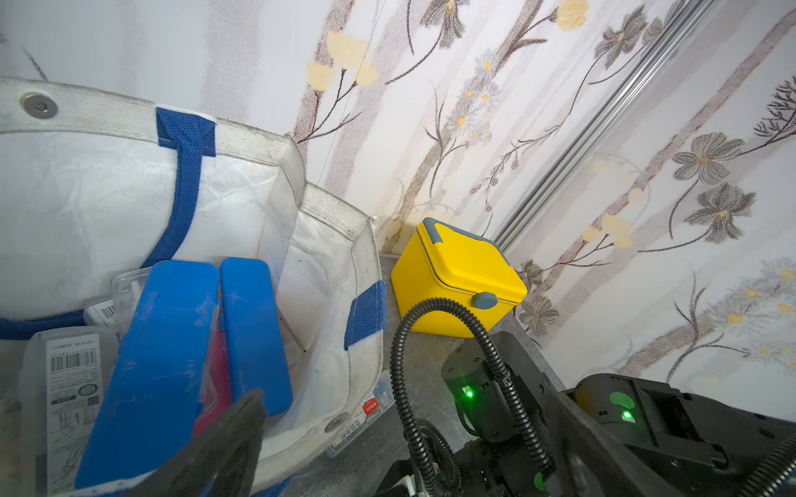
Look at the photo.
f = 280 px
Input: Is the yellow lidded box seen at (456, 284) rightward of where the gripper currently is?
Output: yes
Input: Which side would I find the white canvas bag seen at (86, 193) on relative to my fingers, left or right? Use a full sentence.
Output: Measured against the claw, the white canvas bag seen at (86, 193) lies left.
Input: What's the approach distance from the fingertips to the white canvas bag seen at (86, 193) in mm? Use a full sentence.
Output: For the fingertips to be even with the white canvas bag seen at (86, 193), the arm must advance 145 mm.
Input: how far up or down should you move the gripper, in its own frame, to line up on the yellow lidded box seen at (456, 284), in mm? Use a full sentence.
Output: The TCP, moving up or down in the end effector's frame to center on the yellow lidded box seen at (456, 284), needs to go 162 mm down.
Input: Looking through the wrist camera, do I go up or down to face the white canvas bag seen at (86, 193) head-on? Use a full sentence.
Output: Per the wrist feed, pointing the jaws at the white canvas bag seen at (86, 193) needs a move up.
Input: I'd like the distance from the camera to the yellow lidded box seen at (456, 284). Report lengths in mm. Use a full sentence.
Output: The yellow lidded box seen at (456, 284) lies at roughly 441 mm from the camera.
